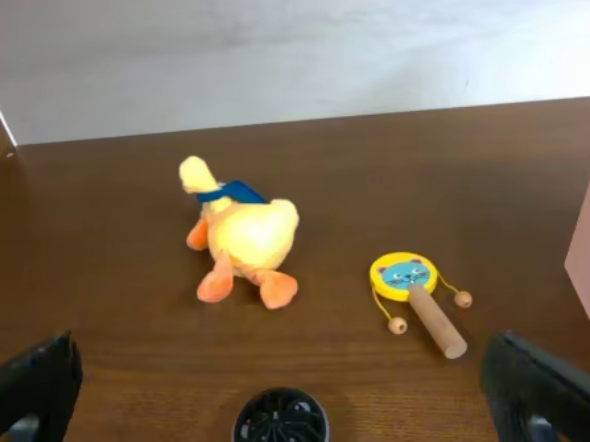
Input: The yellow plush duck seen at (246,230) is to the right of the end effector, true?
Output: No
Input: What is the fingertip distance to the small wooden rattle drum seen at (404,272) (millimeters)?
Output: The gap between the jaw tips and the small wooden rattle drum seen at (404,272) is about 252 millimeters.
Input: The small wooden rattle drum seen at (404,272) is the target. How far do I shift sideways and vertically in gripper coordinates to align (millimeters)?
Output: The sideways and vertical offset from the gripper's axis to the small wooden rattle drum seen at (404,272) is 92 millimeters to the right and 119 millimeters down.
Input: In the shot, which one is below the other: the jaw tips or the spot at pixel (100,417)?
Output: In the shot, the spot at pixel (100,417) is below the jaw tips.
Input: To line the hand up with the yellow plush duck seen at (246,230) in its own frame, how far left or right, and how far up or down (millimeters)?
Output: To center the yellow plush duck seen at (246,230) on the tool axis, the gripper moves 30 millimeters to the left and 93 millimeters down.
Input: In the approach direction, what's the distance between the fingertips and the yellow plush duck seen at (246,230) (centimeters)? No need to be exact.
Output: Measured along the approach axis, the fingertips are short of the yellow plush duck seen at (246,230) by 22 centimeters.
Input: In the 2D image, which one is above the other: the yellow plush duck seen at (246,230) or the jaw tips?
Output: In the 2D image, the yellow plush duck seen at (246,230) is above the jaw tips.
